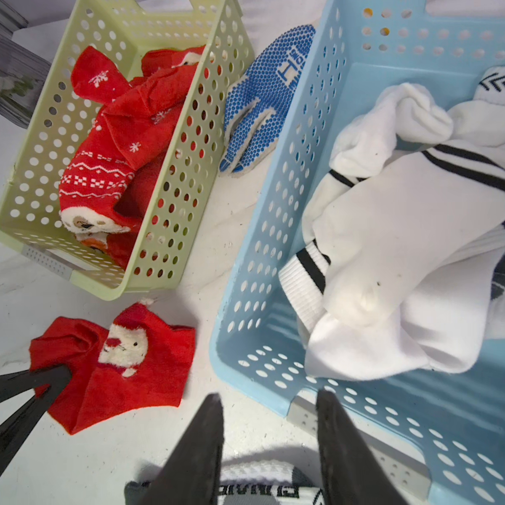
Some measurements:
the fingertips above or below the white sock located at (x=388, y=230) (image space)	Below
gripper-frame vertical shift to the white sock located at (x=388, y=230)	Up by 1.5 centimeters
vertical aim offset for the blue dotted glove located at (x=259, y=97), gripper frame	Up by 8.6 centimeters
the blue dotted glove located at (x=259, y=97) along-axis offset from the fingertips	28.0 centimeters
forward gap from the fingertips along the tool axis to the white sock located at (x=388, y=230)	10.5 centimeters
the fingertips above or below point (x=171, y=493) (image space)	Above
